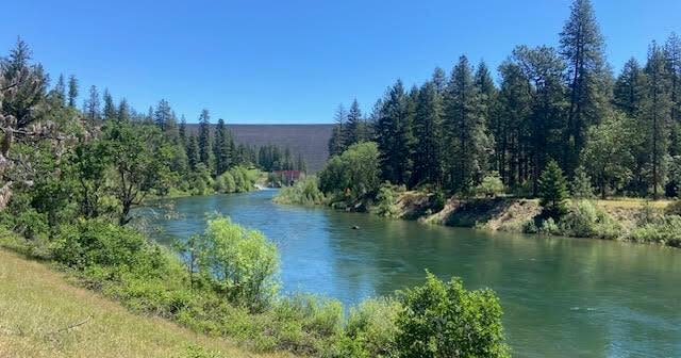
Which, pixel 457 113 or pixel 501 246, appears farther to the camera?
pixel 457 113

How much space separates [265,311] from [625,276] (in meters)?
21.3

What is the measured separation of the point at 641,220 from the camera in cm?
4653

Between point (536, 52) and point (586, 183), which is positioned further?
point (536, 52)

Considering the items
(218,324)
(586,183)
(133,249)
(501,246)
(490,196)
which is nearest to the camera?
(218,324)

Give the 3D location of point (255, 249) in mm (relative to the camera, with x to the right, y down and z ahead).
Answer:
(-3220, 2693, 21031)

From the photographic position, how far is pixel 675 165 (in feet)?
181

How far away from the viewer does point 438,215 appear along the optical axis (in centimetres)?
6184

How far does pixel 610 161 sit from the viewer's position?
5538 centimetres

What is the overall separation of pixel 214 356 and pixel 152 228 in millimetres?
23983

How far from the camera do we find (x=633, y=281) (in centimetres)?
2903

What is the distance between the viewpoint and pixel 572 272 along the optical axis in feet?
105

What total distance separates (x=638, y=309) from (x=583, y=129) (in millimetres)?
39374

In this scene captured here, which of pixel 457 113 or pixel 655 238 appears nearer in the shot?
pixel 655 238

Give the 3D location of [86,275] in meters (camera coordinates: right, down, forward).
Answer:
(-9.14, 3.47, 19.89)

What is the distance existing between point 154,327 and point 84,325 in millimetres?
2595

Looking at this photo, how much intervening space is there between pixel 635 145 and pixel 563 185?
11.5 metres

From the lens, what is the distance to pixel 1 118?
1069cm

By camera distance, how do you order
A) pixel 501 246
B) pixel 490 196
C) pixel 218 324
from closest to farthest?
1. pixel 218 324
2. pixel 501 246
3. pixel 490 196

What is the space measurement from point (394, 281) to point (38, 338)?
20763mm

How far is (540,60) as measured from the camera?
64.2 meters

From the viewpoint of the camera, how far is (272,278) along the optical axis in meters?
23.0

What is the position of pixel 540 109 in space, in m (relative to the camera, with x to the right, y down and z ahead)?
(22.78, -7.96, 63.09)
